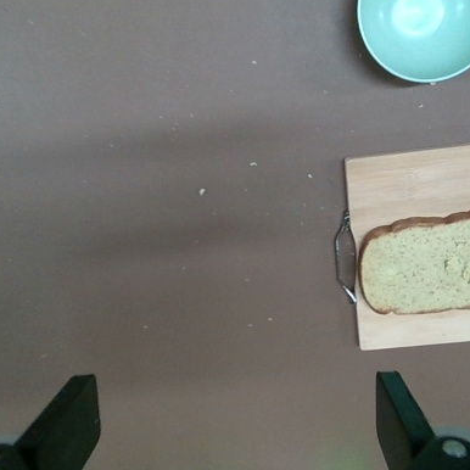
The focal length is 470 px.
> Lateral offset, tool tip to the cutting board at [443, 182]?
20.3cm right
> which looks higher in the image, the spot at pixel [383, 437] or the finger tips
the finger tips
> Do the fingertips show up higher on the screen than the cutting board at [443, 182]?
no
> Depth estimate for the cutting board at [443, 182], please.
50.9cm
